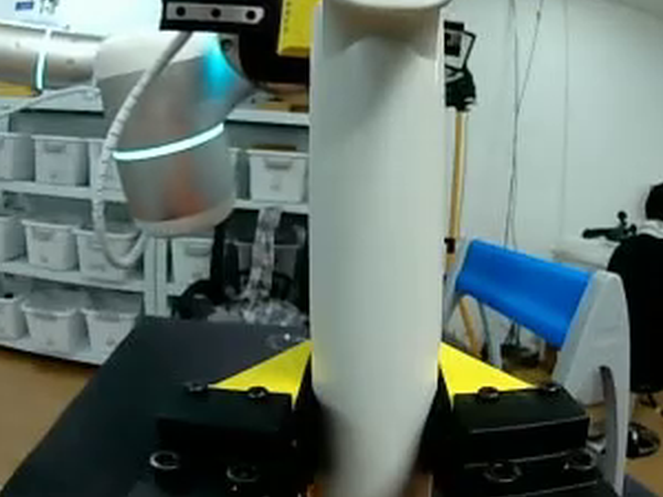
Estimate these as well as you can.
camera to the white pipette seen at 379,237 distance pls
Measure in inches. 3.2 in.
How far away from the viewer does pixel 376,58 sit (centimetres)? 7.2 cm.
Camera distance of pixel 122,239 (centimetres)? 198.5 cm.
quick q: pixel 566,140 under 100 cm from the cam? Nope.
